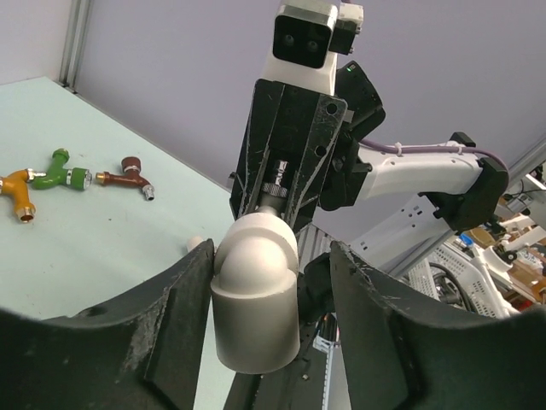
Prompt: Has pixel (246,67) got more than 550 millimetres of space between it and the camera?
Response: yep

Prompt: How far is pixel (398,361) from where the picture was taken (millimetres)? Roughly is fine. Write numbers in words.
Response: sixty-six millimetres

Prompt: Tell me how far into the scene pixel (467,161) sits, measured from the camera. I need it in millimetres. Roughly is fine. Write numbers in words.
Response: four hundred thirty-six millimetres

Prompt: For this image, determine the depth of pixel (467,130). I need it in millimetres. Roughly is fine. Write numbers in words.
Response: seven hundred twenty-eight millimetres

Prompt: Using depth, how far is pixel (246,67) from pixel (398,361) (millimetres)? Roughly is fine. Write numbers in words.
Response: seven hundred seventy-eight millimetres

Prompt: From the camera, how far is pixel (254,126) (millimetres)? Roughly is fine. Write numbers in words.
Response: two hundred forty-five millimetres

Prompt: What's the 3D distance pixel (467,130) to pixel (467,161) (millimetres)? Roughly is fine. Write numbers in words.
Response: three hundred fifty-five millimetres

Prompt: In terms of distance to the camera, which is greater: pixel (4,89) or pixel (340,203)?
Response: pixel (4,89)

